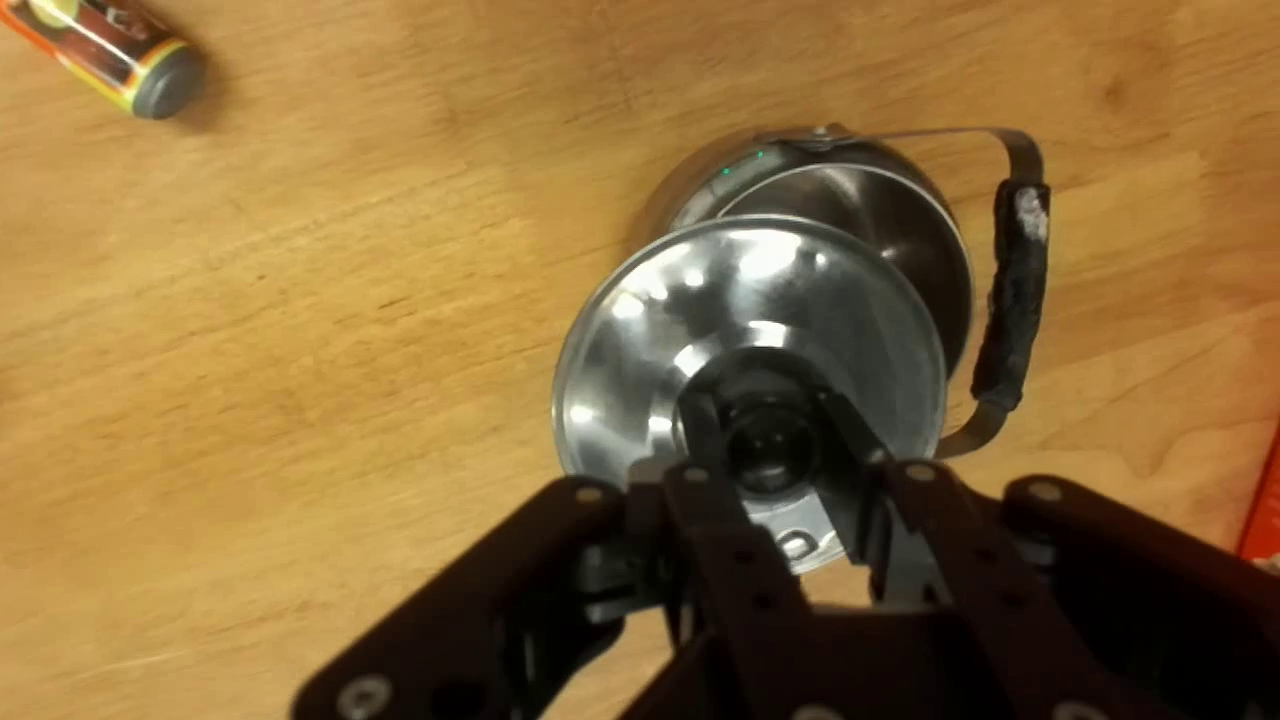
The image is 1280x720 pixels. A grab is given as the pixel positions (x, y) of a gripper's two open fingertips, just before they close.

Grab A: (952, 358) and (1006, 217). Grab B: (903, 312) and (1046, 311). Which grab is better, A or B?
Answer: B

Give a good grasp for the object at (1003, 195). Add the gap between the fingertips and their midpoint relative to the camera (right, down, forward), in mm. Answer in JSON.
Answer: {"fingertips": [[890, 371], [1055, 271]], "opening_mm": 69, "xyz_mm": [122, -16, 272]}

